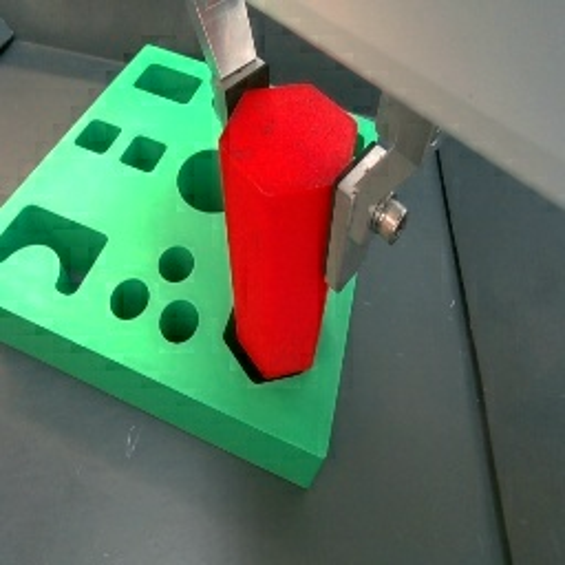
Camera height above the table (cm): 22.3
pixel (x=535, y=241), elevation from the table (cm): 4.9
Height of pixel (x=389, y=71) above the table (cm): 18.7
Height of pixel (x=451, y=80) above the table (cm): 19.1
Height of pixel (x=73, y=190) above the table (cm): 5.0
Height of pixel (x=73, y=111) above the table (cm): 0.0
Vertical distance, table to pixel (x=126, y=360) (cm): 5.0
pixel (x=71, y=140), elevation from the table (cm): 5.0
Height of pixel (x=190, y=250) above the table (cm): 5.0
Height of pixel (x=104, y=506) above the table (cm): 0.0
